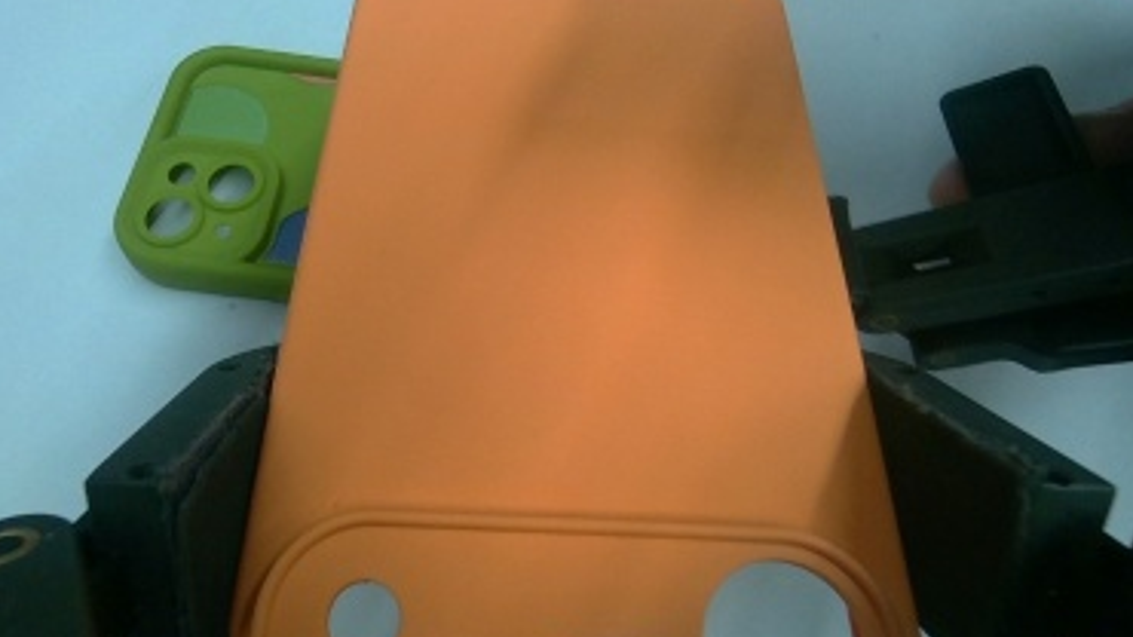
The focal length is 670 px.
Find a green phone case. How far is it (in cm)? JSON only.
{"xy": [209, 222], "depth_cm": 17.6}
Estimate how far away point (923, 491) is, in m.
0.070
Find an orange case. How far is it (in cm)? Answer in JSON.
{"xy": [571, 433], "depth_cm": 7.3}
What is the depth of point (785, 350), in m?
0.078
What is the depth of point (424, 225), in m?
0.083
